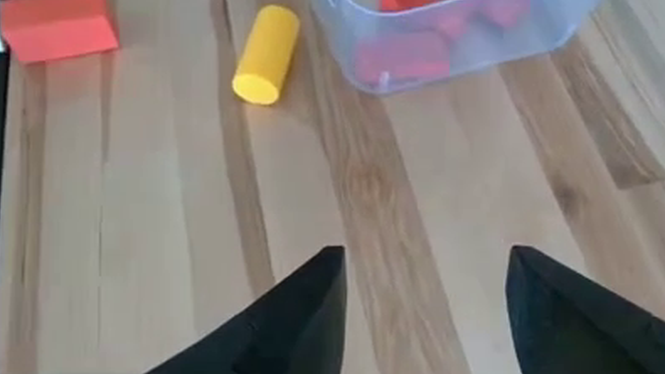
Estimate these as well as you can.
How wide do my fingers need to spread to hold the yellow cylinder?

About 2.9 centimetres.

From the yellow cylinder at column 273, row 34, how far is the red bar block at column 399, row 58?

About 8.4 centimetres.

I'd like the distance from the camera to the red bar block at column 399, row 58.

About 33.4 centimetres.

